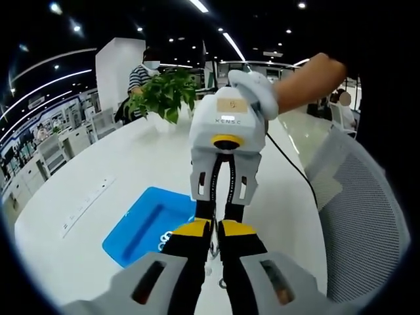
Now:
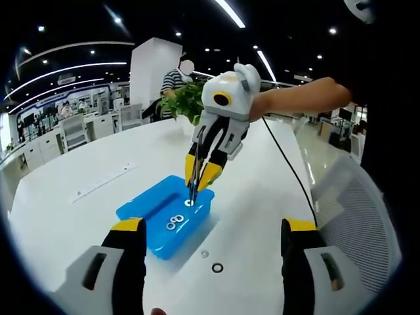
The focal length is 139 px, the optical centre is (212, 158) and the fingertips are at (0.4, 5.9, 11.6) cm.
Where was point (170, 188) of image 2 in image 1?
[153, 201]
